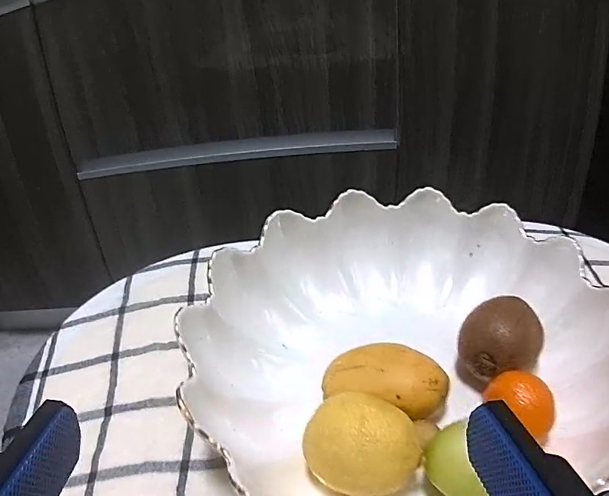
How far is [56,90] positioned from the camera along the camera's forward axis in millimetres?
708

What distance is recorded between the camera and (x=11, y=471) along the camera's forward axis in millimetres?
69

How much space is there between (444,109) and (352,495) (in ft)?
2.329

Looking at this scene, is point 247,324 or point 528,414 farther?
point 247,324

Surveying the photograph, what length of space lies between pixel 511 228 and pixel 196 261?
282 millimetres

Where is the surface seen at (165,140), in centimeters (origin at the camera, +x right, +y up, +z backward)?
(-24.2, 19.1, -78.8)

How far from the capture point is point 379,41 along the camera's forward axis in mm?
713

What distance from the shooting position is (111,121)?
0.757 meters

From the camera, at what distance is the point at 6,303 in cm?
97.6

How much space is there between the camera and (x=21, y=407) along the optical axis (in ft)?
0.960

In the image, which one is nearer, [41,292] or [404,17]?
[404,17]

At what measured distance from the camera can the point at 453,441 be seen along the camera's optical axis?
21.4 cm

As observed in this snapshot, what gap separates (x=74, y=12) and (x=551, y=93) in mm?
848

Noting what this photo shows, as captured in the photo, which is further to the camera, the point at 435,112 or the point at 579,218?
the point at 579,218

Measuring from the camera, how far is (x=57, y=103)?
2.372 ft

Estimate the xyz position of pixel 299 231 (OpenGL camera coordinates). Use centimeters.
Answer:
(-0.4, 1.3, -36.3)

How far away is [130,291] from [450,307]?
27.6cm

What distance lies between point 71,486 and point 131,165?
65.6cm

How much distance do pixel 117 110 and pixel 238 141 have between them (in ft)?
0.723

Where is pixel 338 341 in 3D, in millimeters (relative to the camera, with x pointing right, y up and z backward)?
(25, -68, -339)

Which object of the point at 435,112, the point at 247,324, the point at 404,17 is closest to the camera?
the point at 247,324

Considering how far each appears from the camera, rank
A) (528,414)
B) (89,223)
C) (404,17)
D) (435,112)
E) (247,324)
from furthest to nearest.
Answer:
1. (89,223)
2. (435,112)
3. (404,17)
4. (247,324)
5. (528,414)

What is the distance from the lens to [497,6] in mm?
674
